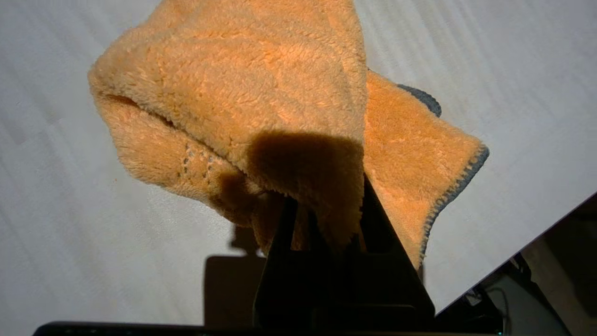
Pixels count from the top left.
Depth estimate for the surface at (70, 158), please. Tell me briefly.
Measured from the camera, the surface at (70, 158) is 16.8cm away.
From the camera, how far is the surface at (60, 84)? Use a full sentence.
The camera sees the surface at (60, 84) at a depth of 17.1cm.
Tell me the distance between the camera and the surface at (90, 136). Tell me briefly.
From the lens, the surface at (90, 136) is about 17.0cm away.
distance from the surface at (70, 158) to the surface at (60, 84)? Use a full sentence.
The 3D distance between the surface at (70, 158) and the surface at (60, 84) comes to 4.2cm.
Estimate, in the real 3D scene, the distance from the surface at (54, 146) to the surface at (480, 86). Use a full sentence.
The straight-line distance between the surface at (54, 146) and the surface at (480, 86) is 25.0cm.
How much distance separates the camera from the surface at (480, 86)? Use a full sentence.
As far as I can tell, the surface at (480, 86) is 18.6cm from the camera.
